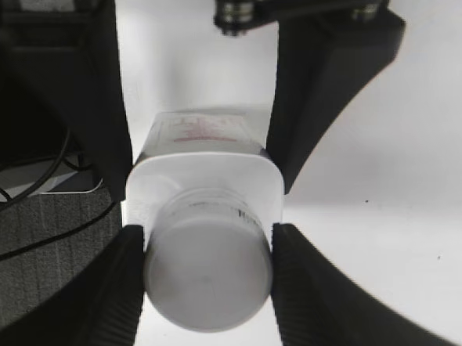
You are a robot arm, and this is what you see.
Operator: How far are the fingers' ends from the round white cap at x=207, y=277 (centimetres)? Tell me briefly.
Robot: Around 0.9 cm, I'd say.
